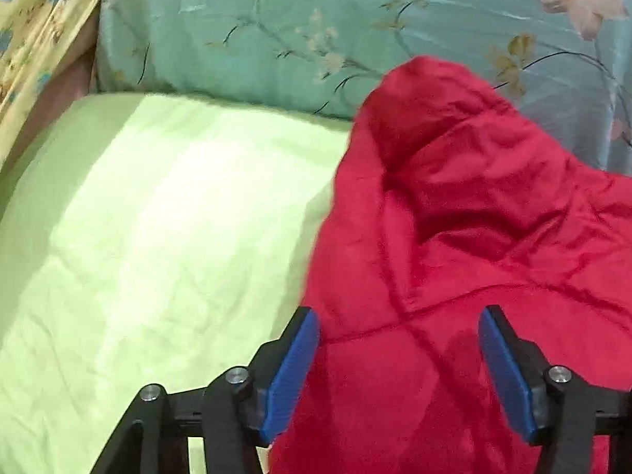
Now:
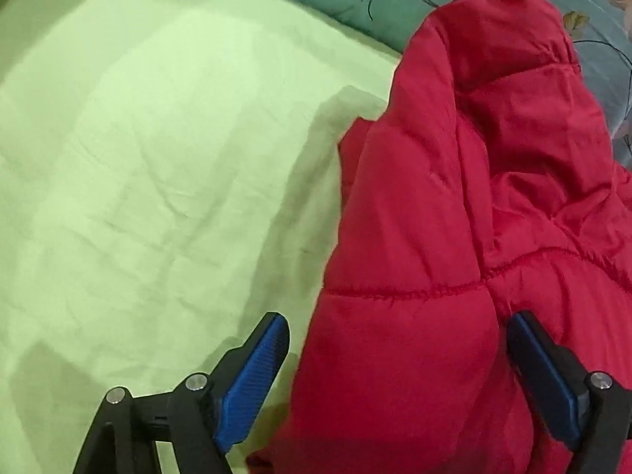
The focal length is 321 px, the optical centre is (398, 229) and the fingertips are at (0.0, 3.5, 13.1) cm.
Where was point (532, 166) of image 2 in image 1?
[460, 222]
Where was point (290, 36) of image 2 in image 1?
[278, 145]
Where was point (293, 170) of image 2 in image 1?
[292, 260]
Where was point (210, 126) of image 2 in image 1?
[226, 236]
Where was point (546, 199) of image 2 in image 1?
[484, 246]
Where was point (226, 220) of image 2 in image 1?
[248, 305]
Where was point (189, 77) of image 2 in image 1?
[205, 199]
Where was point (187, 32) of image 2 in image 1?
[197, 160]
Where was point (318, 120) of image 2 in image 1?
[309, 214]
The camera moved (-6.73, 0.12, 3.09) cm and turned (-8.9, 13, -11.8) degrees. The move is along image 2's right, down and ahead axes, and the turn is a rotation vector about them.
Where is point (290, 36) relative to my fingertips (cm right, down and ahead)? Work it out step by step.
In image 1: (278, 145)
Lens distortion: too large to triangulate
Depth ≈ 21.2 cm
Right of the camera ≈ -8.7 cm
Down from the camera ≈ -15.4 cm
From the fingertips = (right, down, depth) - fingertips = (-8.7, -15.4, 21.2) - (0.0, 3.5, 13.1) = (-8.7, -18.9, 8.1) cm
Between the fingers? no
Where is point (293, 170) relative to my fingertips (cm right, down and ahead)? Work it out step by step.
In image 1: (292, 260)
Lens distortion: small
With the camera's turn undone = (292, 260) rotated by (8.9, -13, 11.8) degrees = (204, 178)
Shift in x = 204 - 293 = -89 px
Pixels from centre = 204 - 398 = -194 px
Depth = (focal length × move right - pixels from centre × move ahead) / shift = (321 × (-6.73) - (-194) × 3.09) / (-89) = (-2160.33 - (-599.46)) / (-89) = -1560.87 / (-89) = 17.5 cm
Right of the camera ≈ -6.0 cm
Down from the camera ≈ -3.4 cm
From the fingertips = (right, down, depth) - fingertips = (-6.0, -3.4, 17.5) - (0.0, 3.5, 13.1) = (-6.0, -6.9, 4.4) cm
Between the fingers? no
